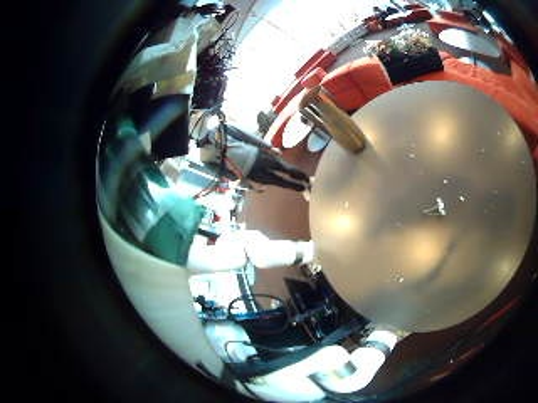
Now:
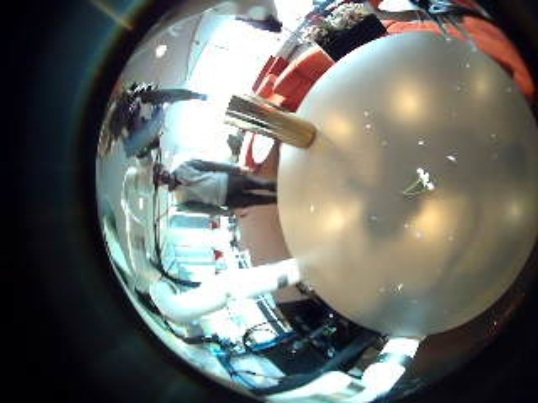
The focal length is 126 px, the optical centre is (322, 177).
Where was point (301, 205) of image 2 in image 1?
[335, 199]
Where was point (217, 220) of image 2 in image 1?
[225, 187]
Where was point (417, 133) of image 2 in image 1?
[444, 173]
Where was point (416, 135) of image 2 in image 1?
[442, 174]
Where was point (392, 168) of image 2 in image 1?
[419, 192]
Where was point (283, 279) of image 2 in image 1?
[300, 256]
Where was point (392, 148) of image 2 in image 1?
[423, 178]
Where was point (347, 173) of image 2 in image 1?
[384, 185]
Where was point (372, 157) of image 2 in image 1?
[407, 179]
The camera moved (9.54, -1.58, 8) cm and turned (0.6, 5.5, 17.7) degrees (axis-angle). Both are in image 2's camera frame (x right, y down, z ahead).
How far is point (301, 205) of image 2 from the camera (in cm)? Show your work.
Same point in image 1: (335, 199)
Lens distortion: small
Without the rotation = (335, 199) rotated by (-0.6, -5.5, -17.7) degrees = (329, 197)
Disparity in x = 329 - 301 = 28 px
Pixels from centre = 329 - 322 = 7 px
Depth = (focal length * move right - pixels from centre * move ahead) / disparity = (126 * 9.54 - 7 * 8) / 28 = (1202.04 - 56) / 28 = 1146.04 / 28 = 40.9 cm
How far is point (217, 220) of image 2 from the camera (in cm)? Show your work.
Same point in image 1: (225, 187)
Lens distortion: too large to triangulate
Depth by eye ~ 348.4 cm
